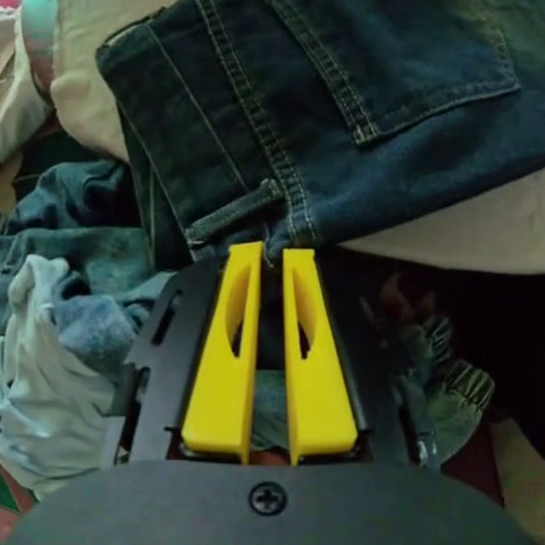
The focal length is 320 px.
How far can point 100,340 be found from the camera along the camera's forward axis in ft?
0.615

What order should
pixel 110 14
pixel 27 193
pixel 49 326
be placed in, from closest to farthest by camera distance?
pixel 49 326
pixel 110 14
pixel 27 193

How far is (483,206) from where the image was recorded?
0.228m

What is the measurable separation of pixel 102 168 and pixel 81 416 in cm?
27.7

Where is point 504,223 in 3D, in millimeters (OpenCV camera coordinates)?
(197, -39, 225)

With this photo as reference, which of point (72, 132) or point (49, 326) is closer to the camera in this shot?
point (49, 326)

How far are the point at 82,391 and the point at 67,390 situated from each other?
0.82 inches

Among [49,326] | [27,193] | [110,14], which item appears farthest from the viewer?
[27,193]

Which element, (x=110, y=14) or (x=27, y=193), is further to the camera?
(x=27, y=193)

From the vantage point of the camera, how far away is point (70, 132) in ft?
0.986

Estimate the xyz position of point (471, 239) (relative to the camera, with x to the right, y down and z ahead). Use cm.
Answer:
(16.4, -2.6, 23.1)

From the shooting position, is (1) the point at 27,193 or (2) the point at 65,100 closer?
(2) the point at 65,100

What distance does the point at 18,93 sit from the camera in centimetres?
34.8

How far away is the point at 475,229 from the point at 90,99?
406 millimetres

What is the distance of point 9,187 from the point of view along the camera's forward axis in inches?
17.11

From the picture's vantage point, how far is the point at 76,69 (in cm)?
29.1

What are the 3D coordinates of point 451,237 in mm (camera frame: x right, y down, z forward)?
(145, -27, 233)

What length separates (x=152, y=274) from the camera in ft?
0.822

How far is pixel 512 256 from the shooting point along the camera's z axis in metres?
0.225

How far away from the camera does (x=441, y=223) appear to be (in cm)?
23.4

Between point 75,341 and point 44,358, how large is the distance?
111mm

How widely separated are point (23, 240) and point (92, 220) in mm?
135

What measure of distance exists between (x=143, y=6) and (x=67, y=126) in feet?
0.573
